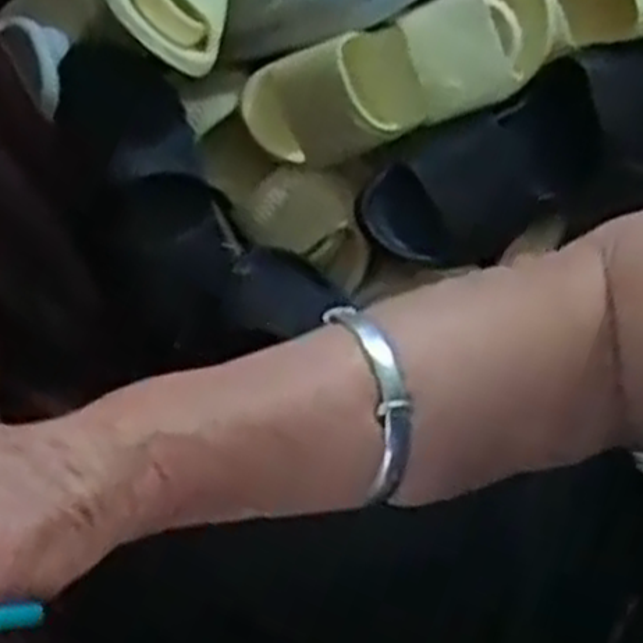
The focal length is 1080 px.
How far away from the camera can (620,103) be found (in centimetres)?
98.5

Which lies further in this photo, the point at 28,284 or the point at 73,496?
the point at 28,284

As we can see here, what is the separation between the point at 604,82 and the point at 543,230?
14.0cm

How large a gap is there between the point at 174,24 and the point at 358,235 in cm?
24.2

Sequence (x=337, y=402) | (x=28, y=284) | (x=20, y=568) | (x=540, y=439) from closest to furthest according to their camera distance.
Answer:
1. (x=20, y=568)
2. (x=337, y=402)
3. (x=540, y=439)
4. (x=28, y=284)

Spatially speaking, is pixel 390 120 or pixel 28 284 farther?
pixel 390 120

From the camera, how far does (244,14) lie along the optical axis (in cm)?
100.6

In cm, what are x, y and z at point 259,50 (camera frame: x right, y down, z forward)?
(-5.8, -25.1, 103.0)

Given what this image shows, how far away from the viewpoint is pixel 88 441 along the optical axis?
27.8 centimetres

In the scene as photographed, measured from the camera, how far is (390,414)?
331mm

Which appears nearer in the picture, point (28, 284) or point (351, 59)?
point (28, 284)

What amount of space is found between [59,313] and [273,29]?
0.332 meters

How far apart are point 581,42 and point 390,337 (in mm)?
699

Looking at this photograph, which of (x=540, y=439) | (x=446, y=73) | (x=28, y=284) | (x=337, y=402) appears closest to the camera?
(x=337, y=402)

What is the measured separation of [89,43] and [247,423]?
727 millimetres

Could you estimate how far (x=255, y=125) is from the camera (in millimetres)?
995

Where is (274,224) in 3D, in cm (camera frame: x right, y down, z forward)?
(-4.5, -9.2, 104.3)

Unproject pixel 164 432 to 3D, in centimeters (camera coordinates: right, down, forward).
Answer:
(-4.2, 3.0, 28.9)

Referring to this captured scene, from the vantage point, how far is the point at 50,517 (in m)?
0.256

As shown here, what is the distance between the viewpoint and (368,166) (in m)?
1.014

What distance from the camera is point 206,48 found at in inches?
36.23

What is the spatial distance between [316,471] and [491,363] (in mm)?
64

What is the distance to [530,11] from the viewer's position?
0.939m
